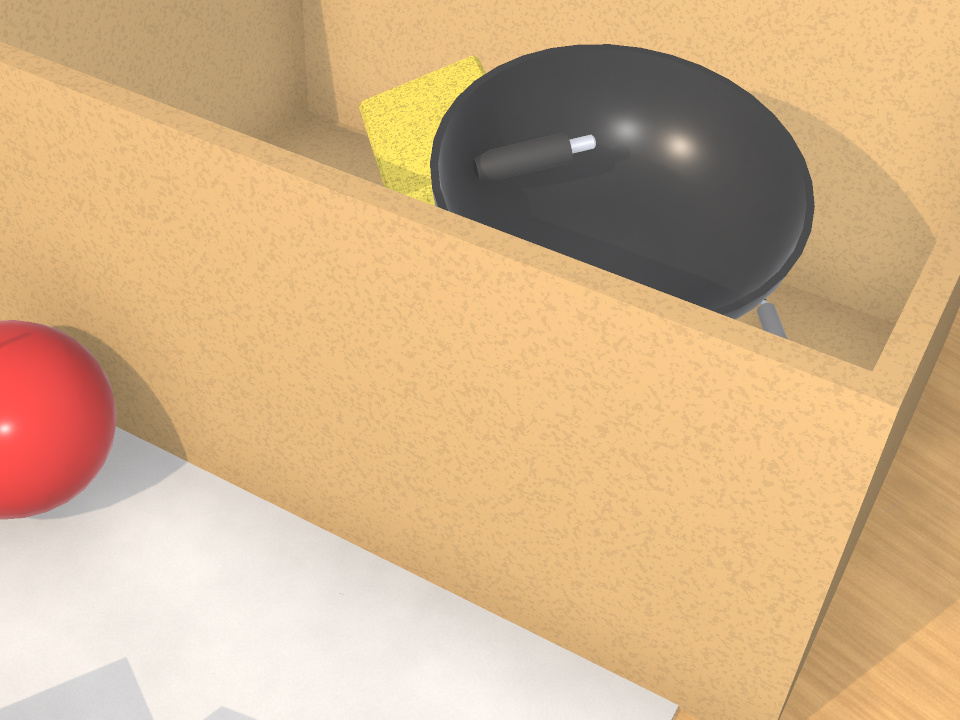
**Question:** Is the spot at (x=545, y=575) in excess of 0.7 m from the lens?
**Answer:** No

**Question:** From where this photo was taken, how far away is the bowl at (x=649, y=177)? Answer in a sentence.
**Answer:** In camera coordinates, the bowl at (x=649, y=177) has a depth of 0.507 m.

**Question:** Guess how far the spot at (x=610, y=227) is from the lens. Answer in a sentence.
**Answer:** The z-distance from the camera to the spot at (x=610, y=227) is 0.494 m.

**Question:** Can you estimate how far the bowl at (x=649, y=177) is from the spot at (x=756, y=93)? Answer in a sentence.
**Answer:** The segment joining the spot at (x=756, y=93) and the bowl at (x=649, y=177) has a length of 0.098 m.

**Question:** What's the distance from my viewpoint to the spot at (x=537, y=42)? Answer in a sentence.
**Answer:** The estimated depth of the spot at (x=537, y=42) from the camera is 0.614 m.

